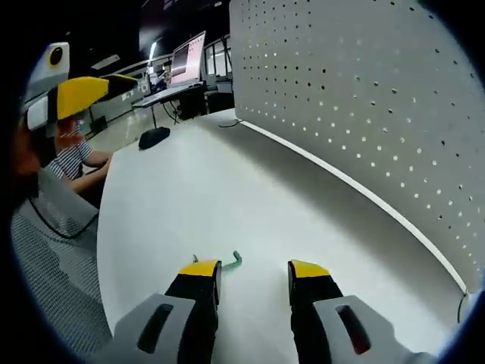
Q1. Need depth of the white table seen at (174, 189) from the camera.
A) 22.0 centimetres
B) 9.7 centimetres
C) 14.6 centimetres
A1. A

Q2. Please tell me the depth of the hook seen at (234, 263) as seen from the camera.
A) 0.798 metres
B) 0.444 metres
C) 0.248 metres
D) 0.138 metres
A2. D

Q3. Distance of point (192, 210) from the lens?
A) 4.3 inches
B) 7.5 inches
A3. B

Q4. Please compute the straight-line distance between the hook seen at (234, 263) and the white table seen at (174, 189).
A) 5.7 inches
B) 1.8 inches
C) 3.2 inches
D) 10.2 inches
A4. A

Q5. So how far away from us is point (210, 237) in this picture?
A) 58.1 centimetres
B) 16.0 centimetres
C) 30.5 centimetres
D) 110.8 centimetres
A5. B

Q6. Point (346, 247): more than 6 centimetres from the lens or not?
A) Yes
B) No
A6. A

